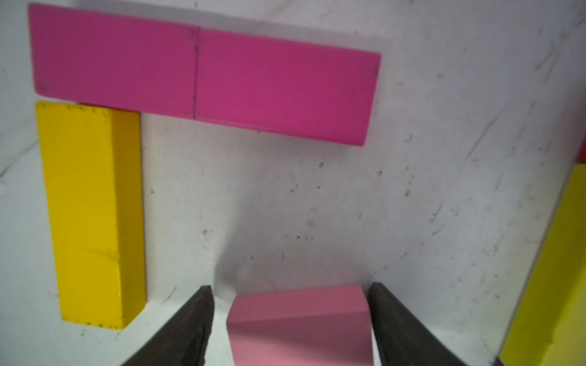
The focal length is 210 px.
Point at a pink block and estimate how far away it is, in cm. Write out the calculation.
Location: (308, 328)
Endpoints: (229, 334), (370, 325)
Span in the image = sqrt((370 - 229)**2 + (334 - 325)**2) = 141 px
True span ~ 5.9 cm
Depth = focal length * true span / span in the image = 210 * 5.9 / 141 = 8.8 cm
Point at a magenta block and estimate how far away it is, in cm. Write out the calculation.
Location: (273, 85)
Endpoints: (197, 75), (372, 99)
Span in the image = sqrt((372 - 197)**2 + (99 - 75)**2) = 177 px
True span ~ 6.1 cm
Depth = focal length * true span / span in the image = 210 * 6.1 / 177 = 7.2 cm
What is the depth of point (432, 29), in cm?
7.8
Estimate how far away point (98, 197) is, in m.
0.084
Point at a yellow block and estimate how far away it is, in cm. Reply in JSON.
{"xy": [90, 138], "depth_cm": 7.9}
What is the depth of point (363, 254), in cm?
9.6
